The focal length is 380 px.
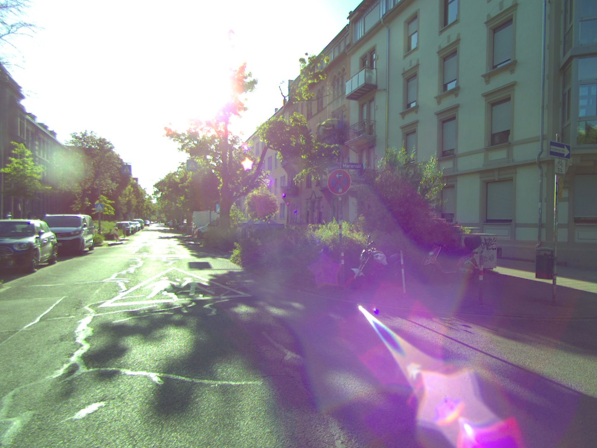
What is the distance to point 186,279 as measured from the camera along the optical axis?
917cm

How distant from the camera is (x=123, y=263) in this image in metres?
11.9

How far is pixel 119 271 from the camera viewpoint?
1051cm

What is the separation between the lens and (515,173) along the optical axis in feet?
50.6

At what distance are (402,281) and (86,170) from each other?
34.6 meters

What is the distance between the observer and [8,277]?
9348mm

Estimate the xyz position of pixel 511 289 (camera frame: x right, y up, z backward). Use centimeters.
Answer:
(496, -146, -863)

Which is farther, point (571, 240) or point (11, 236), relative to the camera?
point (571, 240)

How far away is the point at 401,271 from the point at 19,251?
10869 mm

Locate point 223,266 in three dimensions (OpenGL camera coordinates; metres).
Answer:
(-2.35, -1.30, -11.88)

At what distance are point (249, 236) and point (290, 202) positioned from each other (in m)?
29.6

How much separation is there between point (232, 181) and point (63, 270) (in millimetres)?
14870

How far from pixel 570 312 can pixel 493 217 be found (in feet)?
35.2

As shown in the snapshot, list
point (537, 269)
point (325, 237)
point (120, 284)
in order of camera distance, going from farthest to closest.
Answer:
point (325, 237)
point (120, 284)
point (537, 269)

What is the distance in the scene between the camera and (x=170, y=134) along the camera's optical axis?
22.0 metres

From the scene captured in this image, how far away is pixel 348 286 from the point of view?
881cm

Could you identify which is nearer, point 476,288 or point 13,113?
point 476,288

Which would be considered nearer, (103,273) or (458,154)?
(103,273)

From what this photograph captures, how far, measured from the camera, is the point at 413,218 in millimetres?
11622

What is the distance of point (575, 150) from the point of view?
1284 centimetres

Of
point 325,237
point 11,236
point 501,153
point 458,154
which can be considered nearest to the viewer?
point 325,237

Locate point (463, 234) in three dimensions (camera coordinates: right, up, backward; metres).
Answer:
(4.48, -0.28, -10.09)

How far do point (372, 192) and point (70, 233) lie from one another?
45.6 ft
